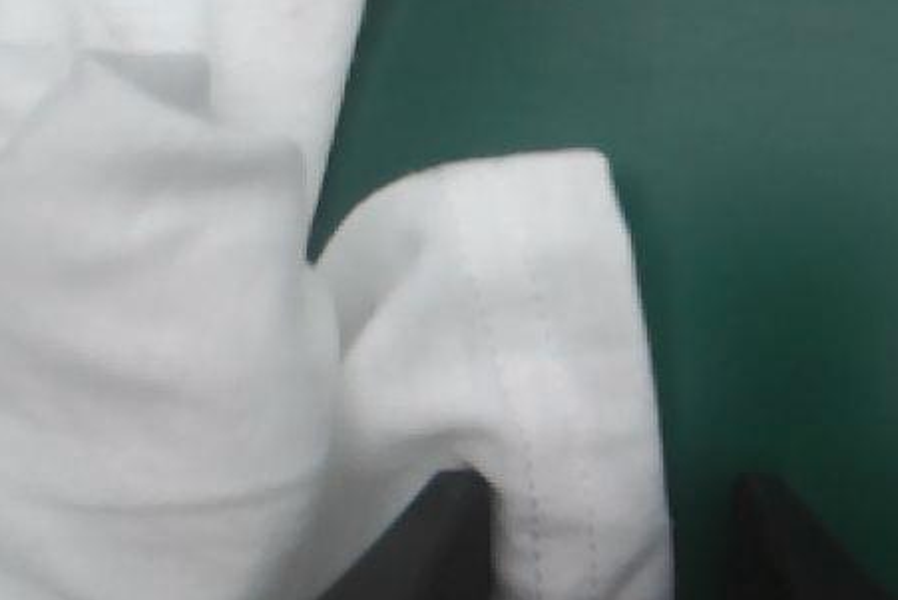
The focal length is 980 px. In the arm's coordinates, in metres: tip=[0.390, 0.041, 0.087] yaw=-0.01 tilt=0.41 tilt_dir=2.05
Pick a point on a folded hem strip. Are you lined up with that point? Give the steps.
Folded hem strip: pixel (560, 367)
Where the gripper would land: (607, 541)
Error right in the picture ≈ -0.004 m
Error up in the picture ≈ 0.023 m
Picture right, in the arm's axes = (cos(yaw), sin(yaw)) = (cos(-0.01), sin(-0.01)) = (1.000, -0.010)
Picture up, in the arm's axes = (-sin(yaw), cos(yaw)) = (0.010, 1.000)
Move = error right × picture right + error up × picture up = -0.004 × (1.000, -0.010) + 0.023 × (0.010, 1.000) = (-0.004, 0.023) m
New position = tip + move = (0.390, 0.041) + (-0.004, 0.023) = (0.386, 0.064) m
Length of the move = √((-0.004)² + 0.023²) = 0.023 m
Lined up (within 0.02 m)? 0.023 ≥ 0.02, so no
